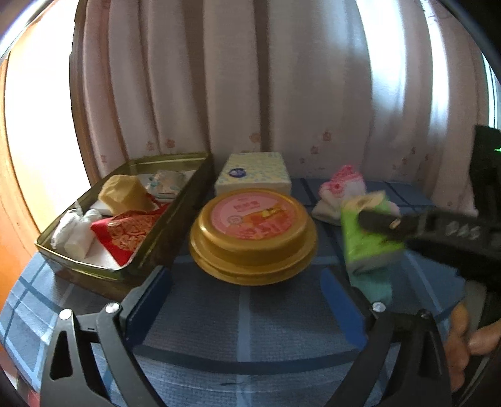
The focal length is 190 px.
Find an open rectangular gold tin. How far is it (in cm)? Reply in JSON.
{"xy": [175, 216], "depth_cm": 19.7}
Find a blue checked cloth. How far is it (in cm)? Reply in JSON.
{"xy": [244, 329], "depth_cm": 13.0}
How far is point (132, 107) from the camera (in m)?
0.27
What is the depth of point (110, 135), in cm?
29.5
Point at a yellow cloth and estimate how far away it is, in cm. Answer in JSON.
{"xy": [124, 194], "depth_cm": 19.0}
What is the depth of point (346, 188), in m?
0.22
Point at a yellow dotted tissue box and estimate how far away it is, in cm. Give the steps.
Position in the image: (255, 175)
Edge pixels: (219, 173), (288, 173)
Size in the image = 288 - 219 = 69 px
Actual size: about 9.0 cm
Distance = focal length * actual size / size in the image = 190 * 9.0 / 69 = 24.8 cm
